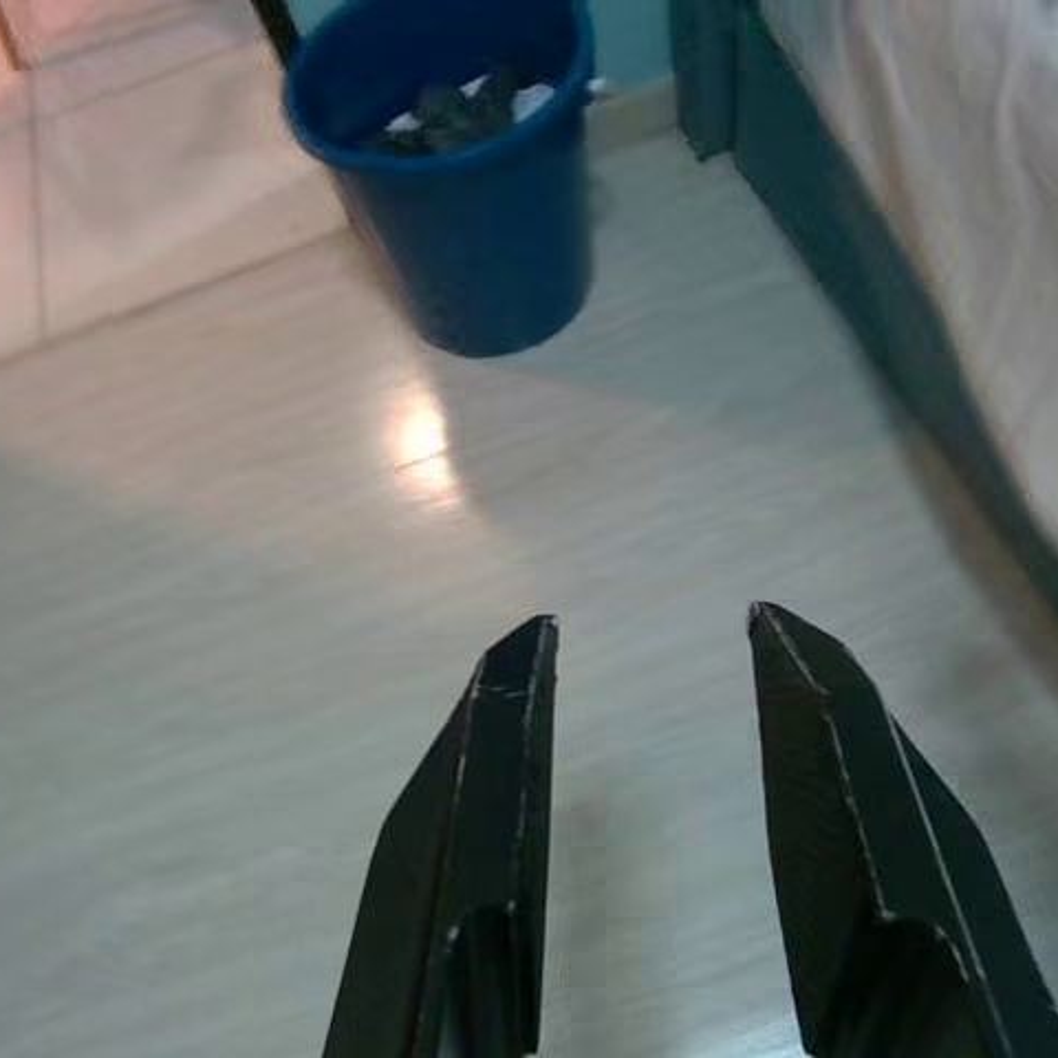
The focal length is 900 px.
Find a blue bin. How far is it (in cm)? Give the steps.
Position in the image: (479, 230)
Edge pixels: (336, 178), (587, 178)
Size in pixels = 587 − 336 = 251 px
True size ≈ 23.5 cm
Depth = focal length × true size / size in pixels = 900 × 23.5 / 251 = 84.3 cm
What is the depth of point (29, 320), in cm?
114.5
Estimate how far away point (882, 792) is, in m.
0.074
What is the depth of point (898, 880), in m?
0.067
